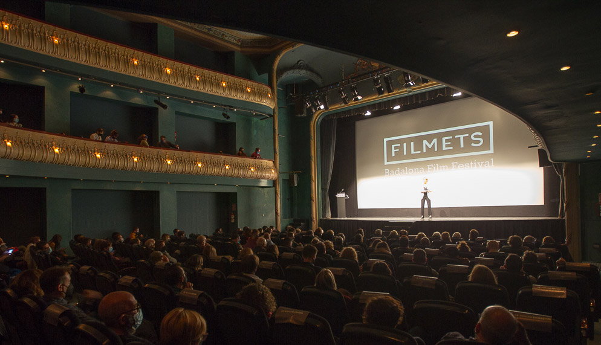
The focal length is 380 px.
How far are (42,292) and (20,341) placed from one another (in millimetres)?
420

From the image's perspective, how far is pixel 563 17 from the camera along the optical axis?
2611 millimetres

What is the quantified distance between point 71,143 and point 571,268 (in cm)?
1177

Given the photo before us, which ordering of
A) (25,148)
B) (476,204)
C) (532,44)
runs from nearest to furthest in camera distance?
1. (532,44)
2. (25,148)
3. (476,204)

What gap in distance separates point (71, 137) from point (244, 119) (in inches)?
318

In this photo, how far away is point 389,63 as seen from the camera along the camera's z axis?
348cm

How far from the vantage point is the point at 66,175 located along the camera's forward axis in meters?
10.8

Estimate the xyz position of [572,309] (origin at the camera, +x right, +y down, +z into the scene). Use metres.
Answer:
(2.06, 1.04, 2.87)

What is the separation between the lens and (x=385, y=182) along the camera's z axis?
16719mm

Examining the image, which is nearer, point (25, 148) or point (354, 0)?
point (354, 0)

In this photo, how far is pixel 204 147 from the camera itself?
17000 millimetres

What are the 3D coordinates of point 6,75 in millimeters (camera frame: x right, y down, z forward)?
(-8321, -2737, 10727)

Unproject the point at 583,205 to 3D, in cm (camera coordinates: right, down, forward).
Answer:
(846, 97, 1132)

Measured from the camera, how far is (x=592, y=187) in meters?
11.2

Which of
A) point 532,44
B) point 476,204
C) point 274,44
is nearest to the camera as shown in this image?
point 532,44

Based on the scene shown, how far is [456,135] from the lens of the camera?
1469 centimetres

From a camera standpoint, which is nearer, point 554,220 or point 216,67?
point 554,220

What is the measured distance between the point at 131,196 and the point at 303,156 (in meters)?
8.23

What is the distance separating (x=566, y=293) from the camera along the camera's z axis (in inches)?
113

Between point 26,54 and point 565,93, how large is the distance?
1212 cm

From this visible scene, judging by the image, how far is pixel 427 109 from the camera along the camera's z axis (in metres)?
15.6

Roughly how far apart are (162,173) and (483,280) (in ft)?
38.8

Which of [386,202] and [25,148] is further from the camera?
[386,202]
